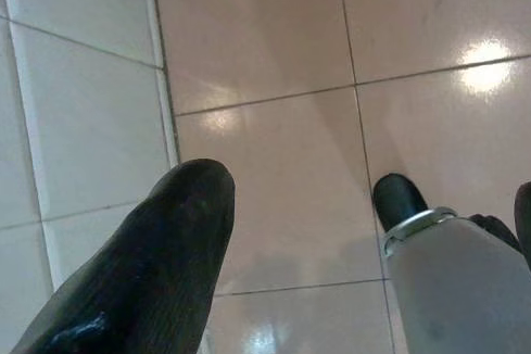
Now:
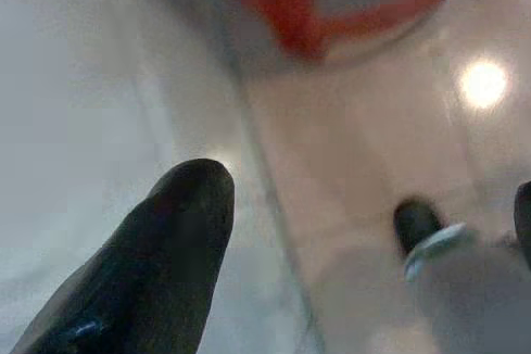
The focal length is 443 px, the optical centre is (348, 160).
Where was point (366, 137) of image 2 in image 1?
[259, 23]
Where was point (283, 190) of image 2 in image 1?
[178, 65]
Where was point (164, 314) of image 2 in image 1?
on the gripper
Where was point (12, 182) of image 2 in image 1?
out of view
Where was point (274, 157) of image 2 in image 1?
[173, 33]
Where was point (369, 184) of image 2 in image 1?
[256, 68]
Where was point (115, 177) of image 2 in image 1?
out of view
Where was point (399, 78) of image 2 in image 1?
out of view
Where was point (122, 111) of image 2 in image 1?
out of view
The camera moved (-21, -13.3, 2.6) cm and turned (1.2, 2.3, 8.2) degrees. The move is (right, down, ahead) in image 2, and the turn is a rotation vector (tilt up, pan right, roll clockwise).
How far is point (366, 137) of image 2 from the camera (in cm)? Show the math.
Match in image 1: (259, 23)
Lens distortion: small
With the camera's turn undone = (259, 23) rotated by (-1.2, -2.3, -8.2) degrees = (223, 47)
Parallax in x = 223 - 366 = -143 px
Pixels from centre = 223 - 348 = -125 px
Depth = (focal length * move right - pixels from centre * move ahead) / parallax = (443 * (-21) - (-125) * 2.6) / (-143) = (-9303 - (-325)) / (-143) = -8978 / (-143) = 62.8 cm
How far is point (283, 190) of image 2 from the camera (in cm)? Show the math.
Match in image 1: (178, 65)
Lens distortion: small
With the camera's turn undone = (178, 65) rotated by (-1.2, -2.3, -8.2) degrees = (147, 100)
Parallax in x = 147 - 283 = -136 px
Pixels from centre = 147 - 348 = -201 px
Depth = (focal length * move right - pixels from centre * move ahead) / parallax = (443 * (-21) - (-201) * 2.6) / (-136) = (-9303 - (-522.6)) / (-136) = -8780.4 / (-136) = 64.6 cm
